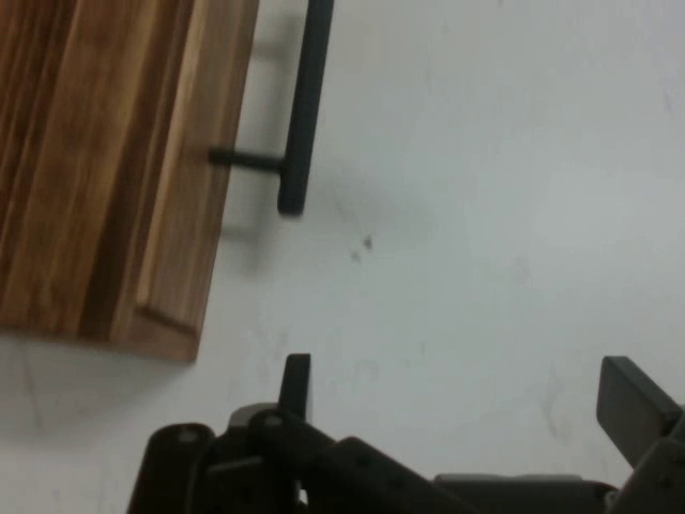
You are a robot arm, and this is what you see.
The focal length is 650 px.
camera to the handle at (302, 106) distance pls
~13.1 inches
Estimate depth: pixel (391, 285).
~15.7 inches
Guess how far pixel (666, 366) is from the lens.
~15.2 inches
Please tell me the depth of pixel (604, 86) as seen from the camera.
~16.9 inches
need distance pixel (328, 250) to the handle at (302, 106)
~4.0 inches
For this image, determine the depth of pixel (328, 250).
~15.9 inches
Please tell me the depth of pixel (606, 164) as seen from the camera.
~16.3 inches
